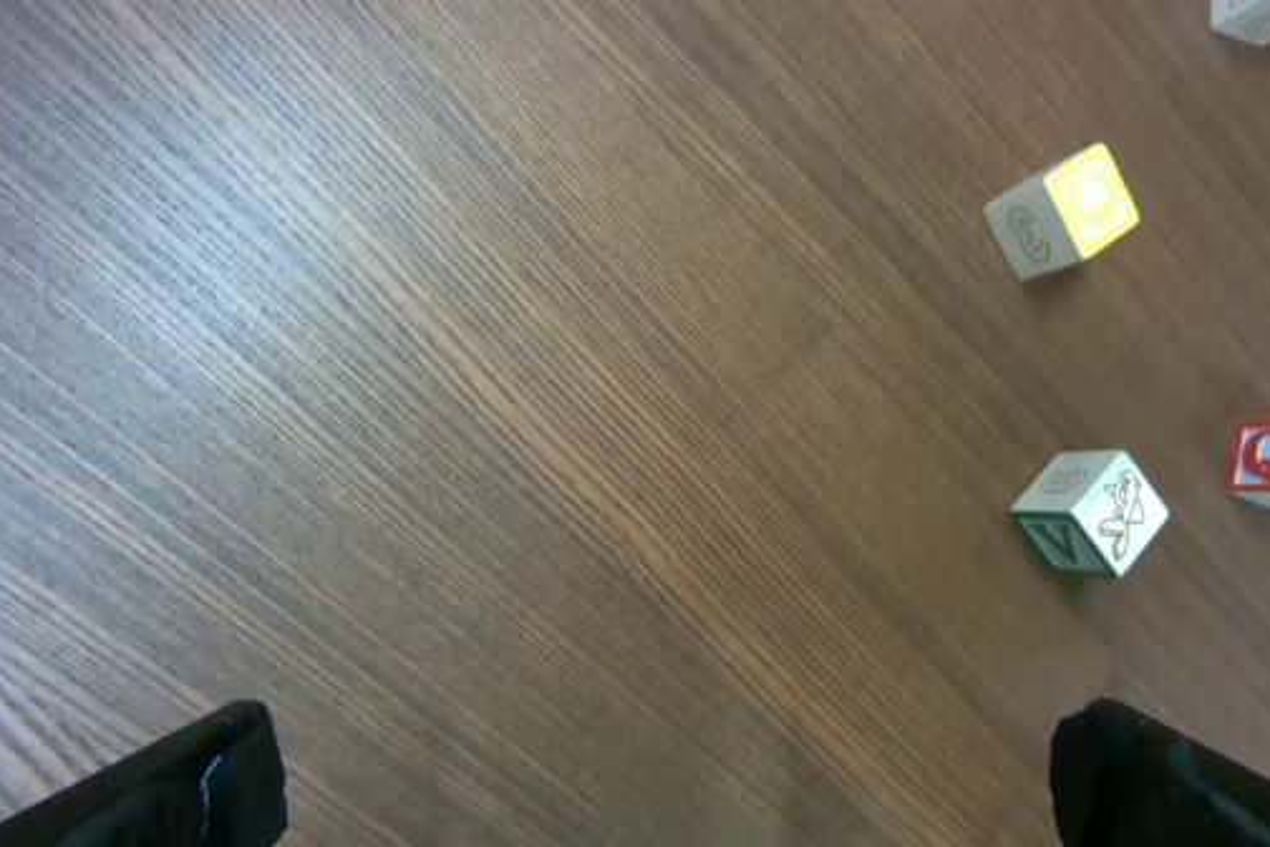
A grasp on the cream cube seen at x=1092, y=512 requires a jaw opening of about 43 millimeters.
